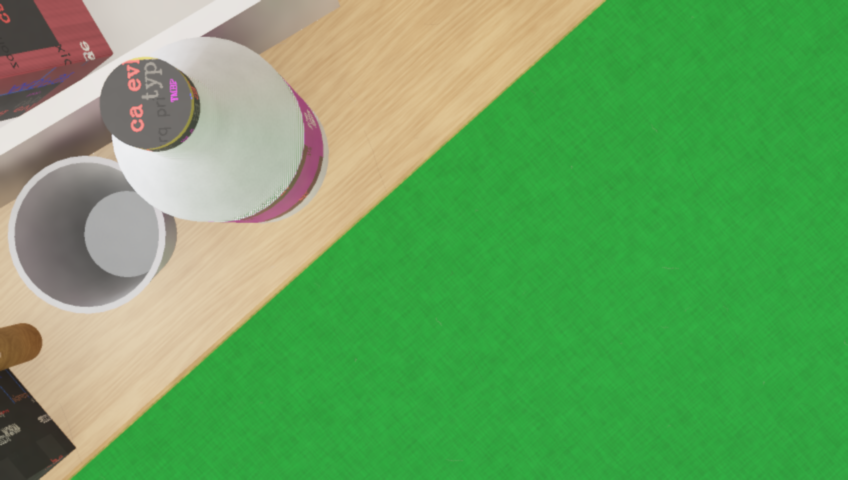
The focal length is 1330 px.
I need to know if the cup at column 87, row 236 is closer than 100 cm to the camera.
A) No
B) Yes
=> B)
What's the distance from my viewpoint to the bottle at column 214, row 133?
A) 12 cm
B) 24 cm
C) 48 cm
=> C)
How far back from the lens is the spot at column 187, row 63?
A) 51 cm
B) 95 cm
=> A)
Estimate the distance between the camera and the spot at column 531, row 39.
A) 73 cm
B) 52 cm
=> A)
